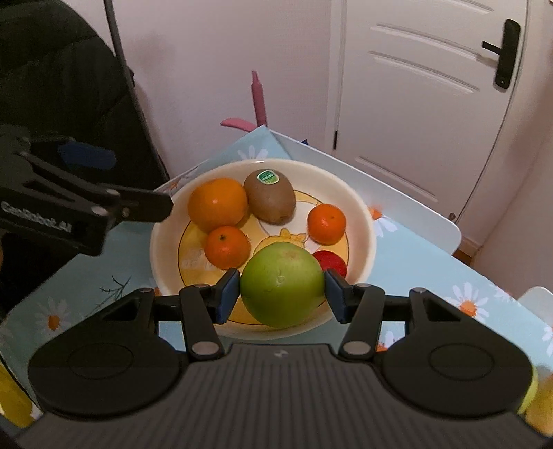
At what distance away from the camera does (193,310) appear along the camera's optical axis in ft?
0.25

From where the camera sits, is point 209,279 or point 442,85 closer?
point 209,279

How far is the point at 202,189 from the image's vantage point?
236 millimetres

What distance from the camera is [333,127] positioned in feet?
4.29

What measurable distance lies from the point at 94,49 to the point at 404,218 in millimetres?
614

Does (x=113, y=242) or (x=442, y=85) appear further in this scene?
(x=442, y=85)

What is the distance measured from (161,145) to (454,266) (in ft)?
2.52

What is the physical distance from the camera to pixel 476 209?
0.94m

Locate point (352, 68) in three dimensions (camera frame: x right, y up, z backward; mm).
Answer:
(337, 665, -1029)

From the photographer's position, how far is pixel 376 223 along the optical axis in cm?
26.3

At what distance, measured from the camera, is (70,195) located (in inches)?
3.09

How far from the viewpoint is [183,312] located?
0.07 m

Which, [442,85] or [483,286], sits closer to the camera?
[483,286]

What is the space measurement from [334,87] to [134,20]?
96.9 cm

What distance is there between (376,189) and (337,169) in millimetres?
50

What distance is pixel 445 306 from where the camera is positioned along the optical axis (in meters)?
0.07

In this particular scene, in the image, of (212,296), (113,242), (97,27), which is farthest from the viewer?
(97,27)

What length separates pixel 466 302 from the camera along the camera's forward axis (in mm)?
190

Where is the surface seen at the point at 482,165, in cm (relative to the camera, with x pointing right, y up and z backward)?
(85.0, 19.6, -81.9)

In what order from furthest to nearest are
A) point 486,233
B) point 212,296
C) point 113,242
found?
point 486,233
point 113,242
point 212,296

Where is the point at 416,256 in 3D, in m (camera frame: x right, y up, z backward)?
(0.138, -0.044, -0.232)

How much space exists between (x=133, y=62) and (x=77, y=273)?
1.806 feet

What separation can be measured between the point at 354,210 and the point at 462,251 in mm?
1254
